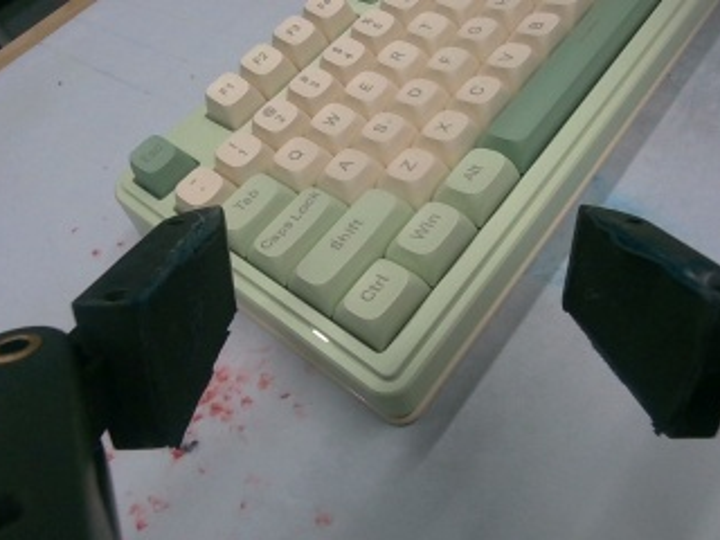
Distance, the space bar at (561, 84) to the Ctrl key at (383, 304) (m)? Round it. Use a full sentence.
A string stretched from the space bar at (561, 84) to the Ctrl key at (383, 304) would measure 0.09 metres.
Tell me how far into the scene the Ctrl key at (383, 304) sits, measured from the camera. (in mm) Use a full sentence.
Measured from the camera, the Ctrl key at (383, 304) is 128 millimetres away.
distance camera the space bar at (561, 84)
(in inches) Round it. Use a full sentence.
From the lens, the space bar at (561, 84) is about 6 inches away.
